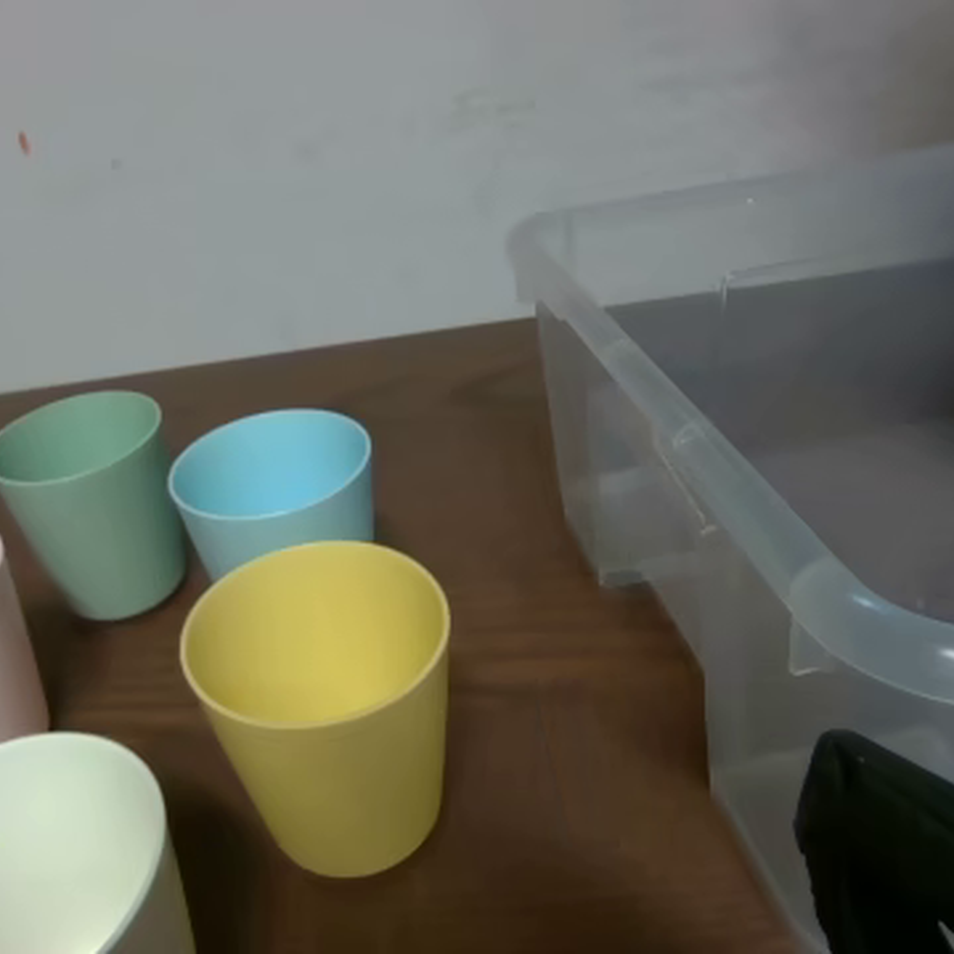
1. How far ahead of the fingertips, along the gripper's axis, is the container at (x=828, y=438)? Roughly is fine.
0.31 m
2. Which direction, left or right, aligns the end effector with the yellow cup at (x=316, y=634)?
Left
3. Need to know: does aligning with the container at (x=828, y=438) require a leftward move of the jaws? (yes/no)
No
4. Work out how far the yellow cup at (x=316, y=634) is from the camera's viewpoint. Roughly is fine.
0.28 m
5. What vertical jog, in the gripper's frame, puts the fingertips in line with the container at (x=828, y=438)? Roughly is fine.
Down 0.09 m
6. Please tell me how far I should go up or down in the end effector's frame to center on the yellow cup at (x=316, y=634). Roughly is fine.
Down 0.10 m
